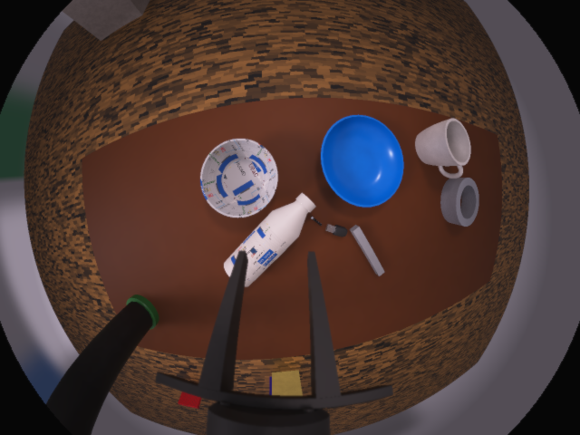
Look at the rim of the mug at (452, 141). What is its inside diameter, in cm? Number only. 7.7
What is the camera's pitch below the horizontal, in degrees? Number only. 80
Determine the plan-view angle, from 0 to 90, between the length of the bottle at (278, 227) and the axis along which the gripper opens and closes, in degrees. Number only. 46
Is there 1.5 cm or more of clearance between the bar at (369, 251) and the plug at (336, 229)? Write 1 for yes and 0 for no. 0
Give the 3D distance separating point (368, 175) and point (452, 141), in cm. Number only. 21.3
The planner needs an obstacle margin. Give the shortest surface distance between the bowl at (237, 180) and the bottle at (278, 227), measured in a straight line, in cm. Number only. 1.6
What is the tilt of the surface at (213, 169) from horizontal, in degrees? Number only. 65
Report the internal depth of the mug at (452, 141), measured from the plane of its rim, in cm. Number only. 8.6
